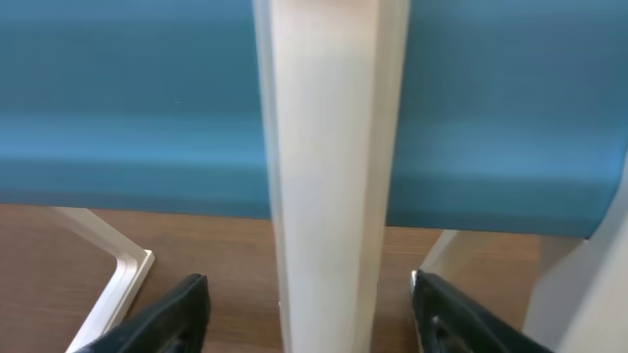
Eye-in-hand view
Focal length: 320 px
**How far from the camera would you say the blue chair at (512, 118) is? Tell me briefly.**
Maybe 82 mm.

